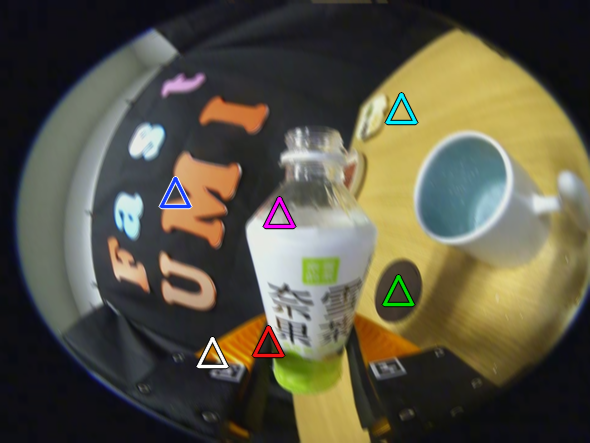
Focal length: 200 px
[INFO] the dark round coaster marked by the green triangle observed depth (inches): 10.6
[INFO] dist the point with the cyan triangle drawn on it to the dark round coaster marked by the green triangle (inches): 20.3
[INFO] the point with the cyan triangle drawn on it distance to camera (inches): 15.9
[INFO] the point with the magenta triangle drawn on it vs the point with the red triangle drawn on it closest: point with the magenta triangle drawn on it
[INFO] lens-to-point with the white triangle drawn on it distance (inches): 3.2
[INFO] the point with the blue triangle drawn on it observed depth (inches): 28.7
